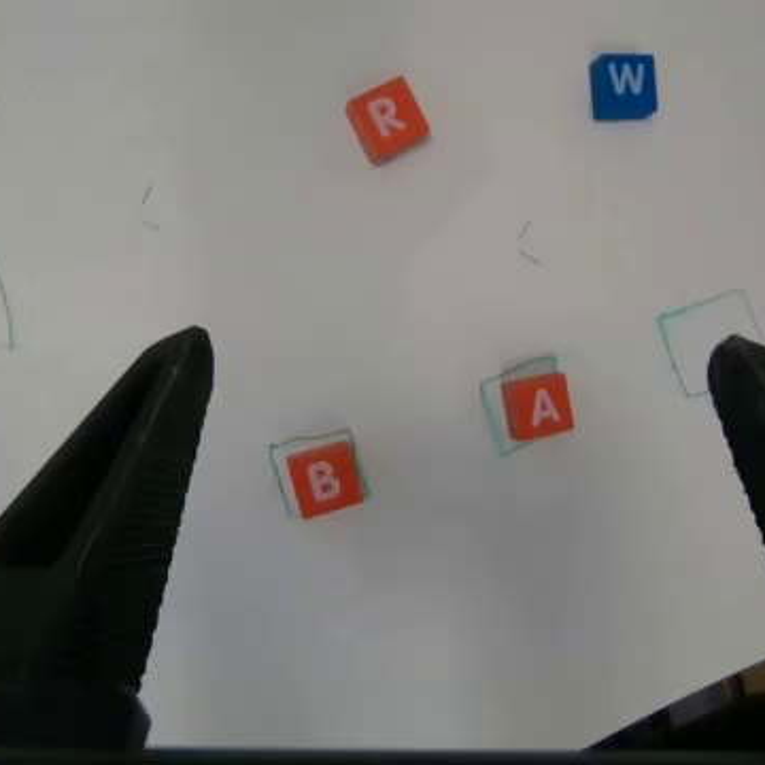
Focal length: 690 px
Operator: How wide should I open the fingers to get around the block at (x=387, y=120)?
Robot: 0.032m
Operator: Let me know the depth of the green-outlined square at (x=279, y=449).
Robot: 0.330m
